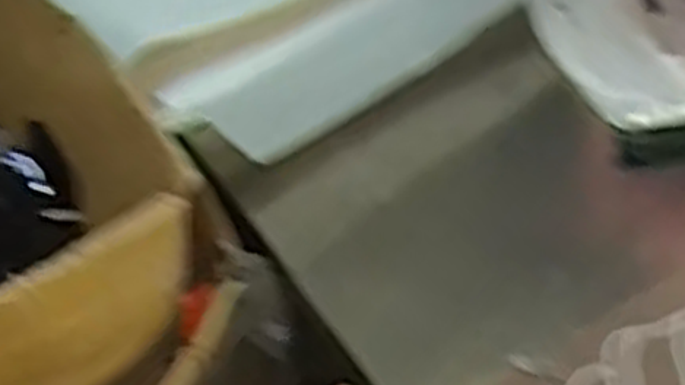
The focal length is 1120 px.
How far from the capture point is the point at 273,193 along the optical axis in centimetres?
66.9

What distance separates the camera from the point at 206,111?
0.592 metres

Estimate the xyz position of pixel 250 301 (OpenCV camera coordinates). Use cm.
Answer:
(-4.8, 5.7, 58.7)

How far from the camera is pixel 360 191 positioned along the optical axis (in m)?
0.645

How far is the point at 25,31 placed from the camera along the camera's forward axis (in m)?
0.625

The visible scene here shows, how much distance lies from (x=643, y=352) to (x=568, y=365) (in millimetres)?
36

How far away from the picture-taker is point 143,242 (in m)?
0.514

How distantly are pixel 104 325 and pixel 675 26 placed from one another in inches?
14.61

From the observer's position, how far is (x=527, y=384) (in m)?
0.508

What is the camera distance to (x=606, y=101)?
0.620 m

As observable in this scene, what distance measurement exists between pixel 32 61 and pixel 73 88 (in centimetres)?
3.6

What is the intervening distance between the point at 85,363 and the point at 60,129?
0.167m

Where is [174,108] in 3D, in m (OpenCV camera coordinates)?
(-0.087, -0.043, 0.586)

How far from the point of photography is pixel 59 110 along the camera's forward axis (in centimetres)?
63.6

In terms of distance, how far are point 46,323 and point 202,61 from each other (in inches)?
6.69

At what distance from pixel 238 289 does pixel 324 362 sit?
0.059 metres

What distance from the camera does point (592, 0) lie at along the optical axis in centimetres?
67.8

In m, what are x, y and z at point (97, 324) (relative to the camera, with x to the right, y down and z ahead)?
(-0.114, 0.062, 0.528)
